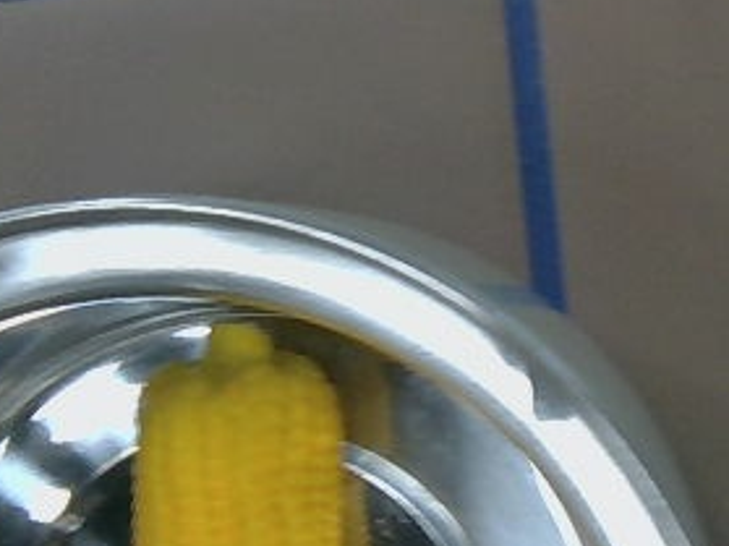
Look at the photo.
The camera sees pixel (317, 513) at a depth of 28.9 cm.
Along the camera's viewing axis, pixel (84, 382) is 32.7 cm out.
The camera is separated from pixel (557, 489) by 22.9 cm.
